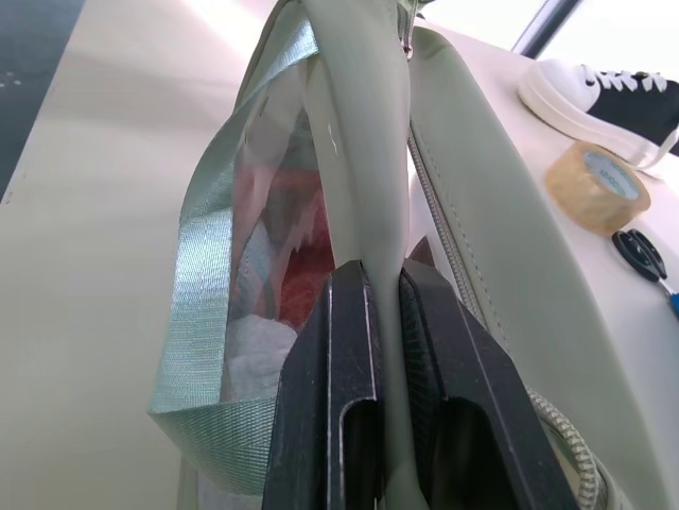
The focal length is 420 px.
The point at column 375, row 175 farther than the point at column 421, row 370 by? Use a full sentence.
Depth-wise, the point at column 375, row 175 exceeds the point at column 421, row 370 by 2.9 cm.
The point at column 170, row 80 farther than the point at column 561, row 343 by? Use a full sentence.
Depth-wise, the point at column 170, row 80 exceeds the point at column 561, row 343 by 23.1 cm.
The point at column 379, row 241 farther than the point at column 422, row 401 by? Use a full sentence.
Depth-wise, the point at column 379, row 241 exceeds the point at column 422, row 401 by 2.5 cm.
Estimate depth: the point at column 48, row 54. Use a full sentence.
The depth at the point at column 48, row 54 is 30.4 cm.
